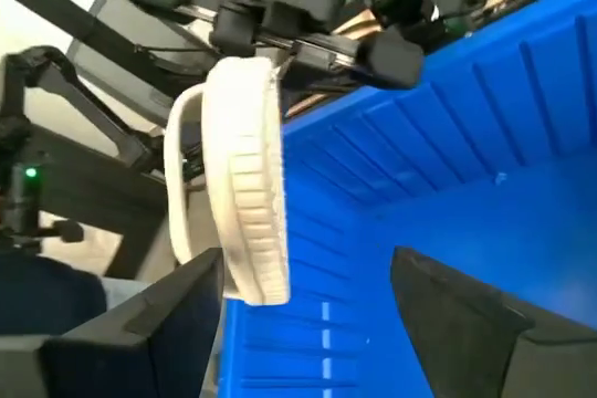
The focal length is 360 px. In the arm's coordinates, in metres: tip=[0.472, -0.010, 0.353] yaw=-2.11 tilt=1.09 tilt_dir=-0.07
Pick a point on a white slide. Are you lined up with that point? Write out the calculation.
White slide: at (240, 184)
Where the gripper would land if it went straight down: (529, 365)
Offset right in the image ≈ -0.008 m
Offset up in the image ≈ 0.020 m
Image right, in the arm's axes = (cos(yaw), sin(yaw)) = (cos(-2.11), sin(-2.11)) = (-0.513, -0.858)
Image up, in the arm's axes = (-sin(yaw), cos(yaw)) = (0.858, -0.513)
Move = offset right · image right + offset up · image up = -0.008 · (-0.513, -0.858) + 0.020 · (0.858, -0.513) = (0.021, -0.003) m
New position = tip + move = (0.472, -0.010) + (0.021, -0.003) = (0.493, -0.013) m
Distance to move = √(0.021² + (-0.003)²) = 0.021 m
Lined up (within 0.02 m)? 0.021 ≥ 0.02, so no
